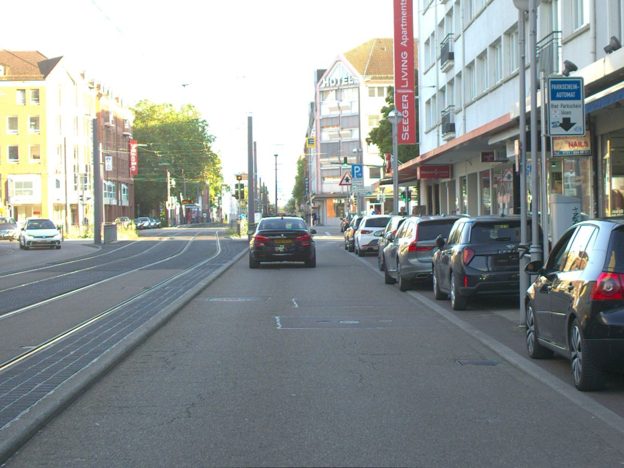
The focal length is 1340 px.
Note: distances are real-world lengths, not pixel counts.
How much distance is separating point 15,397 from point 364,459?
11.2ft

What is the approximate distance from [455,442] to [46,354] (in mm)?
6255

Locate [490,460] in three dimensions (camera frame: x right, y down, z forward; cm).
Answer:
(112, 141, 838)

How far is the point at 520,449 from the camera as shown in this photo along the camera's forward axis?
880 cm

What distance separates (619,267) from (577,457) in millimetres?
2689

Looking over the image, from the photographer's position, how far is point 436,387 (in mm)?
11832

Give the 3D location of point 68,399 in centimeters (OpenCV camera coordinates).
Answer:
(-193, 131, 1061)

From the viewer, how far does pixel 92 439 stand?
913 cm

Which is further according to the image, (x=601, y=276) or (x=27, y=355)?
(x=27, y=355)

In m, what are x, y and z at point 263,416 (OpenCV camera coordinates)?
(-0.37, 1.38, 10.20)

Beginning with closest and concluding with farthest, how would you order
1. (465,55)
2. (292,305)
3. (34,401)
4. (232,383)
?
(34,401), (232,383), (292,305), (465,55)

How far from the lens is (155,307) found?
2070 centimetres

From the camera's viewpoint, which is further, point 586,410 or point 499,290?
point 499,290

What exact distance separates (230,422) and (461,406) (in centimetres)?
206

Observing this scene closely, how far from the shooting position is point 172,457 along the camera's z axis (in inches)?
335

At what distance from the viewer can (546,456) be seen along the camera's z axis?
8521 millimetres

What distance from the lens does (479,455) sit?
28.0 ft

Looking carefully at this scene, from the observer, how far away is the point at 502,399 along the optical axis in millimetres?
11177

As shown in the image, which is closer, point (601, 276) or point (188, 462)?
point (188, 462)

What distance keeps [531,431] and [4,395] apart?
14.1ft

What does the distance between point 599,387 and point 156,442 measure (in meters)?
4.03

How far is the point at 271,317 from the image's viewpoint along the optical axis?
65.8 ft

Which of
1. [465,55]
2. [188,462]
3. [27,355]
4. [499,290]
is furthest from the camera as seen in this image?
[465,55]
